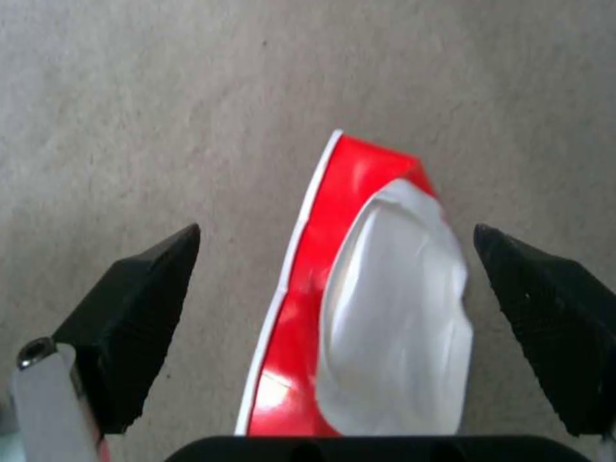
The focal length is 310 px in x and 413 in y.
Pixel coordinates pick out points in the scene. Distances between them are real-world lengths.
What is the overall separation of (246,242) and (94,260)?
0.127 metres

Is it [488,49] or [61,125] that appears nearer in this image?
[488,49]

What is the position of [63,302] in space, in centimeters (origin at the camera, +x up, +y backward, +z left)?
(-4.1, -24.0, 18.8)

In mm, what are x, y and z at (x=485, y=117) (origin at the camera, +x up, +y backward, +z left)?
(61, -221, -126)

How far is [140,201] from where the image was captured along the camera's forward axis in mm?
256

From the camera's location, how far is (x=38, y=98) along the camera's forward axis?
324mm

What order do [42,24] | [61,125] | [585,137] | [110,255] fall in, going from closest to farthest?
[585,137], [110,255], [61,125], [42,24]

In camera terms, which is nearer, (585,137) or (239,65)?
(585,137)

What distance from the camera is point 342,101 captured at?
0.248 meters

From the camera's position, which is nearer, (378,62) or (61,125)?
(378,62)

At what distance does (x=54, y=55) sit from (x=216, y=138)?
0.767ft

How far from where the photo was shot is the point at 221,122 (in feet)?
0.871

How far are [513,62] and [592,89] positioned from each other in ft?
0.167

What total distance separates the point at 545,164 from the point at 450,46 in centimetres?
9.7

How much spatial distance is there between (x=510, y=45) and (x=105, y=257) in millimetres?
335

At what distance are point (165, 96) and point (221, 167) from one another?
9.1cm

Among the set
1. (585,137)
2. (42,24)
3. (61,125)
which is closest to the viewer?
(585,137)

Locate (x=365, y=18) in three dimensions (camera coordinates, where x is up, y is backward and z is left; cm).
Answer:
(13.8, -27.0, -5.0)

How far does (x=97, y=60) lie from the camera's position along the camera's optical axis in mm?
324

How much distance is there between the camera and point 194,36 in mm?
306

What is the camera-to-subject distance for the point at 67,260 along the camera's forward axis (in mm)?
252

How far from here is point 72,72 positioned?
32.6 cm

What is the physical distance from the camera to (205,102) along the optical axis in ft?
0.904
